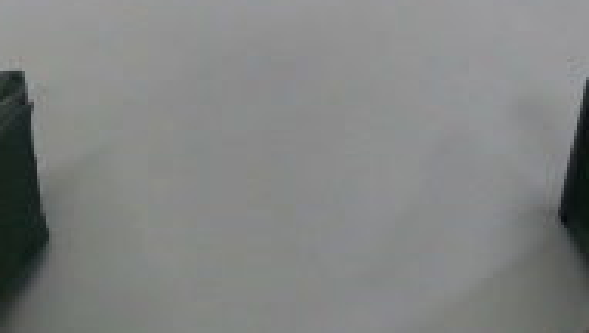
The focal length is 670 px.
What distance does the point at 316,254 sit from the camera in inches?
3.96

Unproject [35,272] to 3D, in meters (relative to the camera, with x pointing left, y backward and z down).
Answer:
(0.038, -0.096, 0.015)

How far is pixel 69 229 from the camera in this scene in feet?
0.327

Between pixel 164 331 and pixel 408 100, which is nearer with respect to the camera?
pixel 164 331

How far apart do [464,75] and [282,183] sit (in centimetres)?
4.0

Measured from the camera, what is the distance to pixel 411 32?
0.407 feet

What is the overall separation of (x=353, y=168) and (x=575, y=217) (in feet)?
0.110

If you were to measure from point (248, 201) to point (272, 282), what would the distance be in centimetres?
1.3

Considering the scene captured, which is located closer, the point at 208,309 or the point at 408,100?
the point at 208,309

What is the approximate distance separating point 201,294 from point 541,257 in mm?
51

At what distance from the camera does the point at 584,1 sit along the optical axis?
0.131 m

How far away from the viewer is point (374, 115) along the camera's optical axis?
11.4 centimetres

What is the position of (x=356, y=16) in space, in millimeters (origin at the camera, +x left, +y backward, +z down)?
(-11, -125, -28)

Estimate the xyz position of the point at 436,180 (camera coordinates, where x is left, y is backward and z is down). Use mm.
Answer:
(-22, -108, 2)

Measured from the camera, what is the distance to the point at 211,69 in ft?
0.382

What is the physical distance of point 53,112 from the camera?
0.110 metres

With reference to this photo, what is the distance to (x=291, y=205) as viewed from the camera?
104 mm

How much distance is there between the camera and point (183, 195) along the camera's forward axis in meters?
0.104

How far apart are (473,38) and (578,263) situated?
45 millimetres
